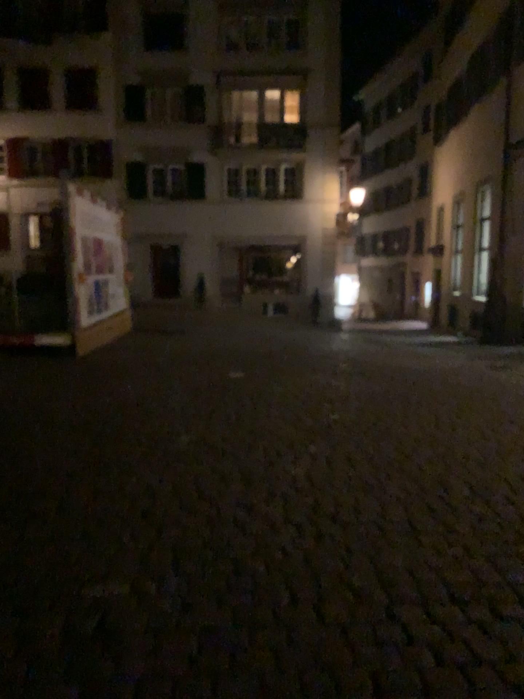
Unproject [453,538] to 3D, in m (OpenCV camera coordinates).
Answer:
(1.00, 1.02, 3.06)

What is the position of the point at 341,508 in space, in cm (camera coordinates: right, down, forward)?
(46, 96, 341)

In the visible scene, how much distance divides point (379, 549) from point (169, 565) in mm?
1032

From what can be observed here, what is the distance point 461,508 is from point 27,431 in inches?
127

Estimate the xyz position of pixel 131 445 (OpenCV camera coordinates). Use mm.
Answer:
(-977, 776, 4430)

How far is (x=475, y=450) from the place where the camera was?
14.7 ft

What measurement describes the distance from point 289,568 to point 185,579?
478 millimetres

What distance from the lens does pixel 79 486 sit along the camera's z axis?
3611 millimetres

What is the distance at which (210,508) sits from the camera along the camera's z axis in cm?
336

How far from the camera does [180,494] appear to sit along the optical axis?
3.55m

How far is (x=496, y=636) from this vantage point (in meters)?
2.26

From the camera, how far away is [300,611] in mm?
2375

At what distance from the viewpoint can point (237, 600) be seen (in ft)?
8.04

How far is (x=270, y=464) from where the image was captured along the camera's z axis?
4.14 m

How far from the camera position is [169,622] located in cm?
228
